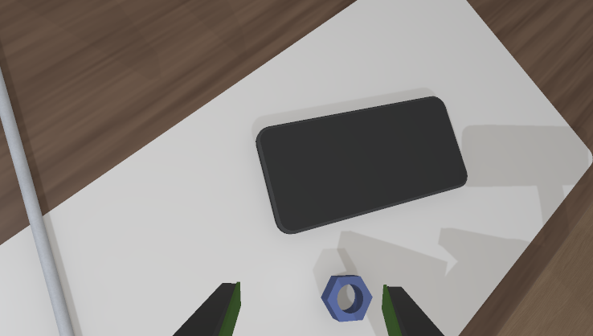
Q1. Does the camera see the spot at (120, 219) from a shorter distance than the spot at (370, 215)? (Y/N)
A1. Y.

Q2. Give me the direct distance from the spot at (522, 159) to the nut @ (357, 303). Give it in cm.
A2. 18.0 cm.

Q3. How far back from the lens is the nut @ (357, 303) in cm?
A3. 24.4 cm.

Q4. Estimate the camera's range to the phone @ (358, 162). Give it in cm.
A4. 26.1 cm.

Q5. Which of the spot at (592, 262) and the spot at (522, 159) is at the front, depth-wise?
A5. The spot at (522, 159).

Q6. For this image, is the spot at (334, 201) less than 16 cm away from the camera? (Y/N)
A6. N.

Q7. How far is the spot at (145, 316) to the phone @ (358, 162) in cm?
A7. 15.8 cm.

Q8. Estimate the distance from the camera to the spot at (145, 316). Give it in cm.
A8. 22.2 cm.

